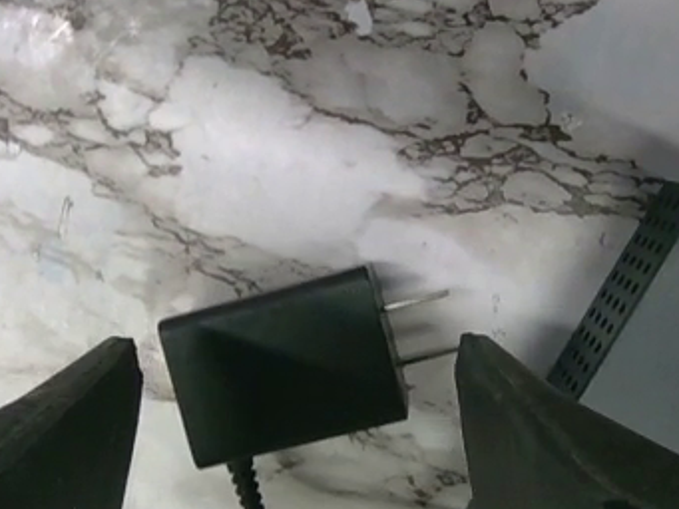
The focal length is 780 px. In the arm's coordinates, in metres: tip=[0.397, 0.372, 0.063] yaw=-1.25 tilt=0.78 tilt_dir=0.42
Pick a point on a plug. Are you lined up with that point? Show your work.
Plug: pixel (287, 368)
Where the gripper would land if lowered vertically: (309, 332)
Error right in the picture ≈ -0.006 m
Error up in the picture ≈ -0.008 m
Picture right, in the arm's axes = (cos(yaw), sin(yaw)) = (cos(-1.25), sin(-1.25)) = (0.315, -0.949)
Picture up, in the arm's axes = (-sin(yaw), cos(yaw)) = (0.949, 0.315)
Move = error right × picture right + error up × picture up = -0.006 × (0.315, -0.949) + (-0.008) × (0.949, 0.315) = (-0.009, 0.003) m
Goal = tip + move = (0.397, 0.372) + (-0.009, 0.003) = (0.388, 0.375) m
Distance to move = √((-0.009)² + 0.003²) = 0.009 m
Lined up (within 0.02 m)? 0.009 < 0.02, so yes
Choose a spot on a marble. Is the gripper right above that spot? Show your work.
Marble: pixel (168, 76)
Where the gripper would land if lowered vertically: (309, 332)
Error right in the picture ≈ -0.037 m
Error up in the picture ≈ 0.058 m
Picture right, in the arm's axes = (cos(yaw), sin(yaw)) = (cos(-1.25), sin(-1.25)) = (0.315, -0.949)
Picture up, in the arm's axes = (-sin(yaw), cos(yaw)) = (0.949, 0.315)
Move = error right × picture right + error up × picture up = -0.037 × (0.315, -0.949) + 0.058 × (0.949, 0.315) = (0.043, 0.053) m
Goal = tip + move = (0.397, 0.372) + (0.043, 0.053) = (0.440, 0.425) m
Distance to move = √(0.043² + 0.053²) = 0.068 m
Lined up (within 0.02 m)? 0.068 ≥ 0.02, so no
